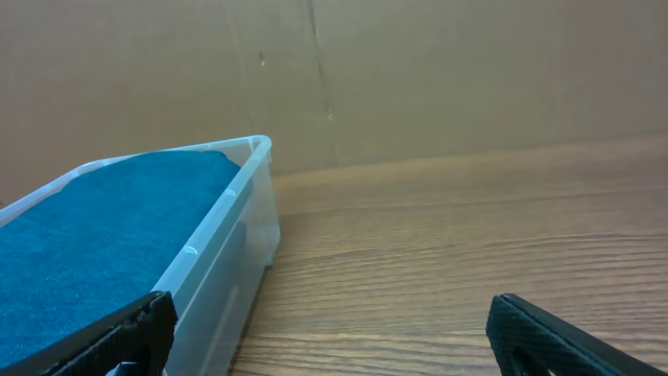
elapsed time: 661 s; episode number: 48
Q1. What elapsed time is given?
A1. The elapsed time is 661 s.

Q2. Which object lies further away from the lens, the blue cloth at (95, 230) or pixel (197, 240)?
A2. The blue cloth at (95, 230).

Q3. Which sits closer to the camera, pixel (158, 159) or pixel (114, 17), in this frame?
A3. Pixel (158, 159).

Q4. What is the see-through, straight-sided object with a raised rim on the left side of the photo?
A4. It is a clear plastic bin.

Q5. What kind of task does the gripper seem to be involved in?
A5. Handling cloth in a bin

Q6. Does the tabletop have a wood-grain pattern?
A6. Yes, it does.

